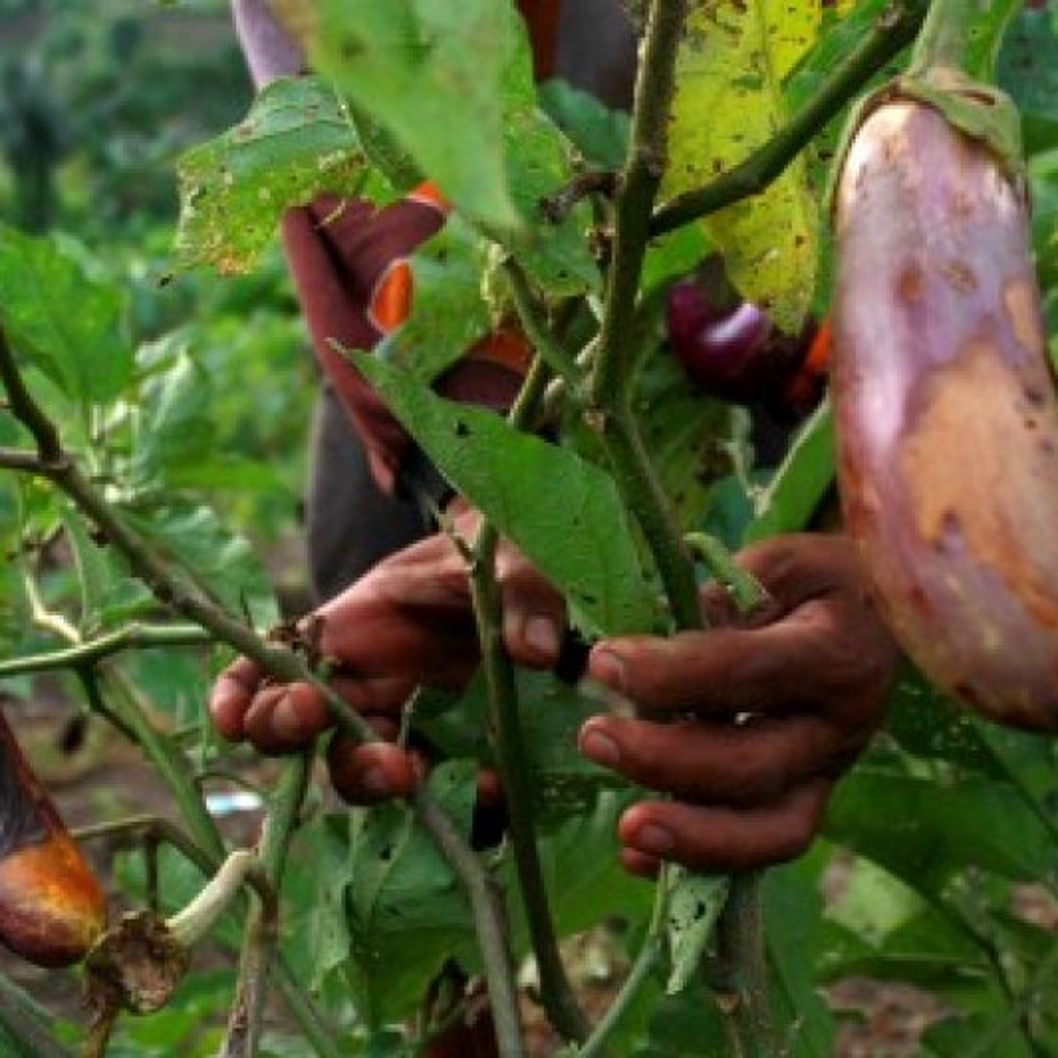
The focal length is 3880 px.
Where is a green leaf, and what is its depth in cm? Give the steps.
Pixel: (530, 499)
Endpoints: (356, 356), (654, 614)
Apparent size = sqrt((654 - 356)^2 + (614 - 356)^2) = 394 px
Real size ≈ 13.0 cm
Depth = focal length * real size / apparent size = 3880 * 13.0 / 394 = 128.0 cm
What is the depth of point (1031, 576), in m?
0.99
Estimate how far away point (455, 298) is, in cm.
149.0
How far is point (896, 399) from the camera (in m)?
1.03
